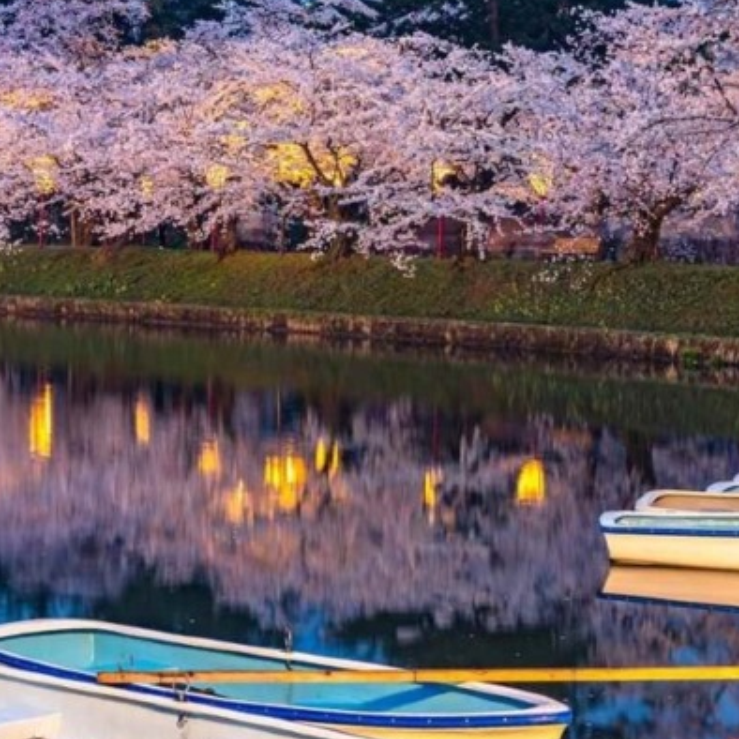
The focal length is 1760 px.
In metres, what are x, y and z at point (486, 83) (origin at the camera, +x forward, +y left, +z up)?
(42.63, -2.83, 6.90)

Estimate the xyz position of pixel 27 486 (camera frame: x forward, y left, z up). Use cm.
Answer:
(2111, 410, -140)

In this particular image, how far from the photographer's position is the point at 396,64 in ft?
145

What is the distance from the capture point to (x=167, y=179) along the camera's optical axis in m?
48.1

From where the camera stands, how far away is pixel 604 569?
16598 millimetres

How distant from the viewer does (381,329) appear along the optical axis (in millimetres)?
41018

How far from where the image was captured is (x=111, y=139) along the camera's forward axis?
49.2 meters

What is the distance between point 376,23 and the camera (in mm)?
48642

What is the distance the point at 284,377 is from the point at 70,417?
6623mm

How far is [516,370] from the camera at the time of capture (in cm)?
3500

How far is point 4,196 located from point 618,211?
65.8ft

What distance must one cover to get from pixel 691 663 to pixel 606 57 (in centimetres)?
3387

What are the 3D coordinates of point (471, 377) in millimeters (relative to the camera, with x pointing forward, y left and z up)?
(33563, -1946, -161)

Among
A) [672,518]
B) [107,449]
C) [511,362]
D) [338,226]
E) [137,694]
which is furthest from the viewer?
[338,226]

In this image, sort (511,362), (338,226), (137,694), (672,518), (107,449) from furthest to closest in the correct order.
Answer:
(338,226) > (511,362) > (107,449) > (672,518) > (137,694)

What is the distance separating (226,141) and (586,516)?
28.0m

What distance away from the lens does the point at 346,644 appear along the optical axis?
1363 cm

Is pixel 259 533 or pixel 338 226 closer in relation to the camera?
pixel 259 533

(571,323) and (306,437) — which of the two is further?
(571,323)

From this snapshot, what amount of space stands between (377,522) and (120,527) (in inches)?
110

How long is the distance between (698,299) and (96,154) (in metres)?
18.6

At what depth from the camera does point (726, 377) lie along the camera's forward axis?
33.5 metres

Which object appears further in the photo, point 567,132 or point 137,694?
point 567,132
